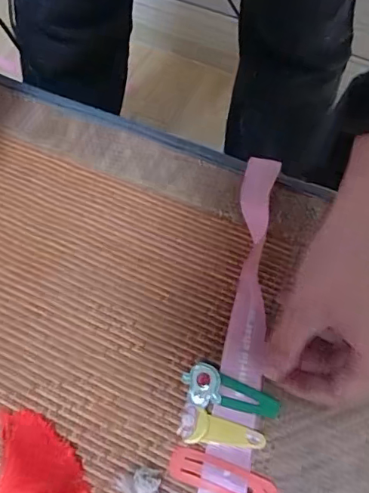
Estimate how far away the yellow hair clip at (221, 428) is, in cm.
26.5
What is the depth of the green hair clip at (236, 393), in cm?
27.5
